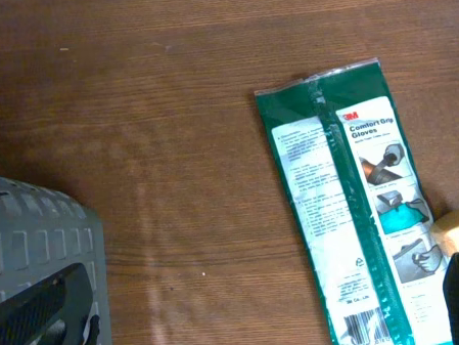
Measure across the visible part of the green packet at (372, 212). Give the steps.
True size ≈ 12.6 cm
Edges: (301, 235), (422, 196)
Size in pixels = √((422 - 301)² + (235 - 196)²) = 127 px
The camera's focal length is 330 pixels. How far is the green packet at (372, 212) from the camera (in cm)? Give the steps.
Depth = focal length × true size / size in pixels = 330 × 12.6 / 127 = 32.7 cm
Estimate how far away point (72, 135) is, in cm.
37.8
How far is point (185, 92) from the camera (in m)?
0.38
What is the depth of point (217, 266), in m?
0.35
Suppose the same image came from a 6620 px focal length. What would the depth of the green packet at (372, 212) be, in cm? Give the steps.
Depth = focal length × true size / size in pixels = 6620 × 12.6 / 127 = 656.8 cm
